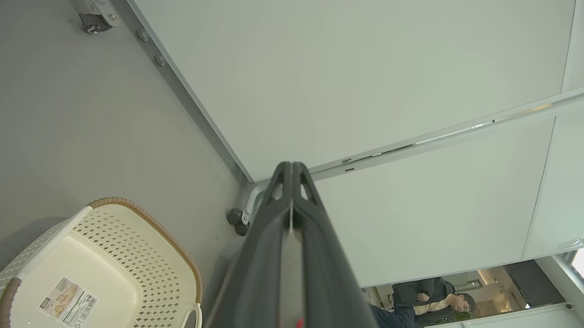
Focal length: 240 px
Question: how far away is the spot at (359, 241) from the spot at (62, 145)
Report lengths in meters. Answer in JSON.
Answer: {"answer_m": 1.248}

Question: Depth reading at the spot at (100, 154)? Report lengths in meters. Answer in JSON.
Answer: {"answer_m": 0.527}

Question: From where the camera stands, is the spot at (424, 223) or the spot at (432, 78) closer? Answer in JSON.
Answer: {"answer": "spot at (432, 78)"}

Question: I want to know how far the spot at (62, 145) is from the camera. Report lengths in meters. Answer in JSON.
Answer: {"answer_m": 0.455}

Question: Roughly how much farther back than the spot at (381, 161) is the spot at (359, 241)? Report lengths in meters. Answer in JSON.
Answer: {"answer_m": 0.321}

Question: Could you estimate how far the spot at (147, 231) is from the camera? Report lengths in meters. Answer in JSON.
Answer: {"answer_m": 0.445}

Question: How far is the spot at (100, 154) away from the spot at (432, 78)? Report lengths in meters. Answer in JSON.
Answer: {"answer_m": 0.945}

